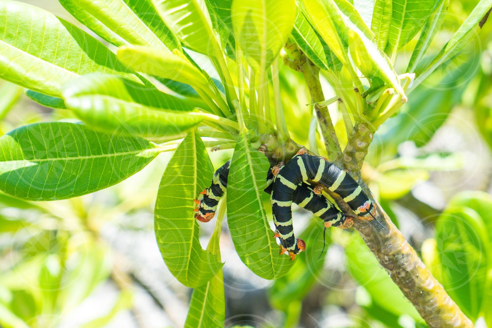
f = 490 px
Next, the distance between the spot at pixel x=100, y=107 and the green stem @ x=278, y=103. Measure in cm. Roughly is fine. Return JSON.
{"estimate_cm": 13}

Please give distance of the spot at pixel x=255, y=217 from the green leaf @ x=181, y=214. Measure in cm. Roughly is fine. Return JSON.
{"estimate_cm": 5}

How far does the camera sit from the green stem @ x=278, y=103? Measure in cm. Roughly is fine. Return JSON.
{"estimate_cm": 32}

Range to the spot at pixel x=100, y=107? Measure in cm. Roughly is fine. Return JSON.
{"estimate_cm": 23}

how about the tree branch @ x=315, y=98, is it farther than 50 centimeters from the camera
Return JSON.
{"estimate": false}

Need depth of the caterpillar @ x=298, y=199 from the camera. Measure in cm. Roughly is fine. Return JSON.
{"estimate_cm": 34}

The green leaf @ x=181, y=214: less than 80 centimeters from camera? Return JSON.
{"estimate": true}

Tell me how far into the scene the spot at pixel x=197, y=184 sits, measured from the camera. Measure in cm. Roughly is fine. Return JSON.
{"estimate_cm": 33}

